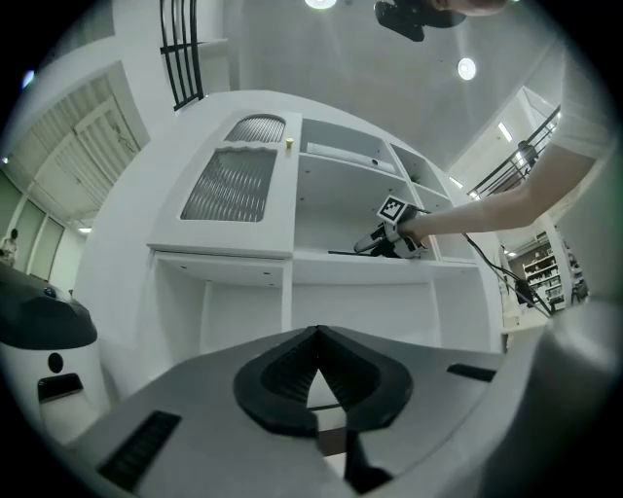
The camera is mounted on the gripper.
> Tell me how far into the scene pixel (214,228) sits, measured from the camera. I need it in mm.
231 millimeters.
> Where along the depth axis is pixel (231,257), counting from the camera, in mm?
232 millimeters.
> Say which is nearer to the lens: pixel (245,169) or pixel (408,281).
Pixel (245,169).
